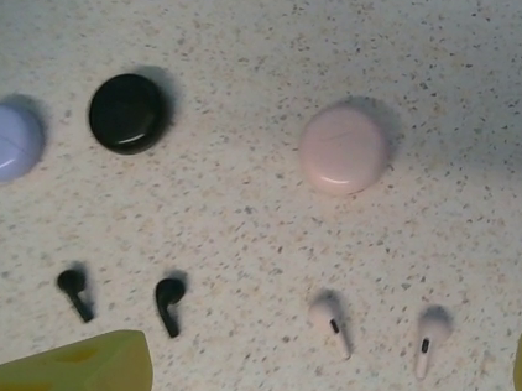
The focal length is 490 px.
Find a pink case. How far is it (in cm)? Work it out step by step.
Location: (344, 147)
Opposite edges: (311, 183), (374, 120)
Apparent span = √((374 − 311)² + (183 − 120)²) = 89 px
Real span ≈ 4.8 cm
Depth = focal length × real span ÷ apparent span = 490 × 4.8 ÷ 89 = 26.4 cm
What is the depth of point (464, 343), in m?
0.25
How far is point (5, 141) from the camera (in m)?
0.29
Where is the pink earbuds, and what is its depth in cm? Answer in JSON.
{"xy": [330, 321], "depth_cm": 24.5}
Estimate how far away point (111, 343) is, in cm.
8.3
